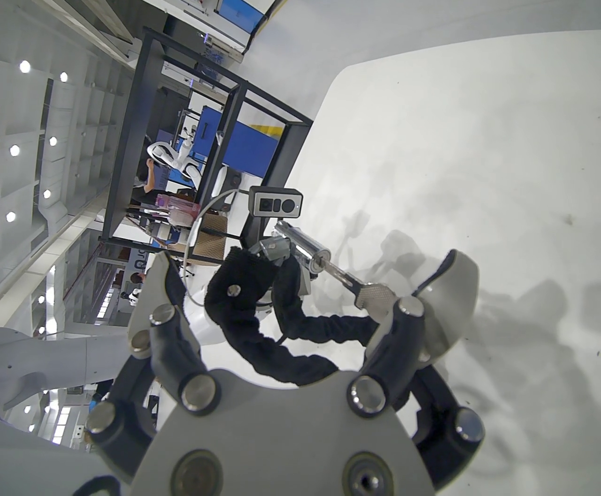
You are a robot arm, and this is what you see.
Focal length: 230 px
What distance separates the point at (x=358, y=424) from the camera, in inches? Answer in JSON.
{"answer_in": 2.0}

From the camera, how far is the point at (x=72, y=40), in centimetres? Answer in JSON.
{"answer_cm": 392.7}

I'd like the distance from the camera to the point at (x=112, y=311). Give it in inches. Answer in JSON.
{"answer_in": 198.8}

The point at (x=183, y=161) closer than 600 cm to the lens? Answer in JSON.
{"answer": true}

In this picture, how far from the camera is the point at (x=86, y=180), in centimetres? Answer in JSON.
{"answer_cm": 554.8}

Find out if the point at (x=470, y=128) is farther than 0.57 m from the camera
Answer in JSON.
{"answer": false}

